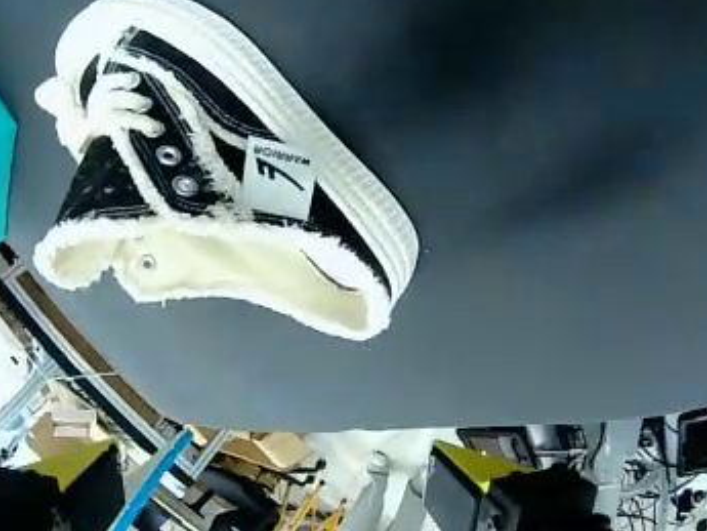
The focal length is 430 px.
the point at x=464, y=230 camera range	224 mm.
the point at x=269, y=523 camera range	2267 mm.
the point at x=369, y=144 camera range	218 mm.
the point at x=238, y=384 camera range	456 mm.
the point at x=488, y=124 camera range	185 mm.
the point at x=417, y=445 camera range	1926 mm.
